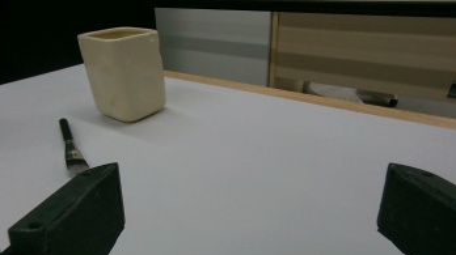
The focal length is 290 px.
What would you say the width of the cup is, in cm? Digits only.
9
